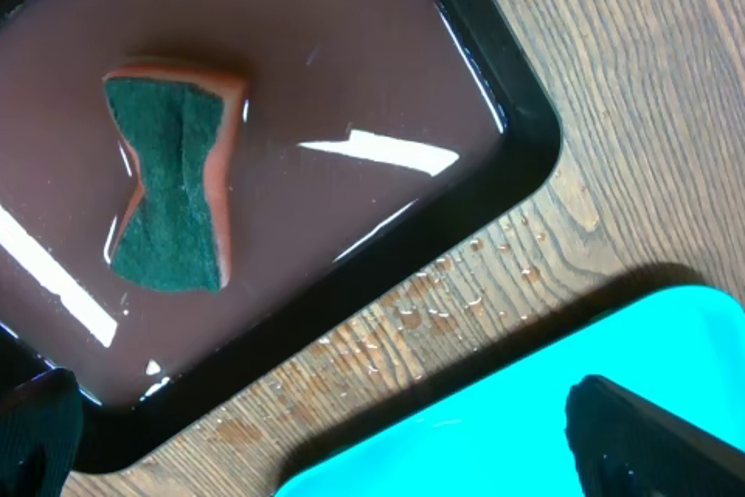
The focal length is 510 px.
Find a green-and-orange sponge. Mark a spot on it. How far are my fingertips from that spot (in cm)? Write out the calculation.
Where the fingertips would meet: at (320, 397), depth ≈ 9.5 cm
Green-and-orange sponge: at (173, 179), depth ≈ 20.2 cm
Forward = object depth - fingertip depth = 20.2 - 9.5 = 10.7 cm
Right of the fingertips ≈ -6.0 cm
Down from the fingertips ≈ -5.0 cm
Straight-line distance = √(forward² + right² + down²) = √(10.7² + (-6.0)² + (-5.0)²) = 13.2 cm
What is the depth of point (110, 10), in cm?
20.1
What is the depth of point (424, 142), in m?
0.233
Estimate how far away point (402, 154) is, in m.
0.234
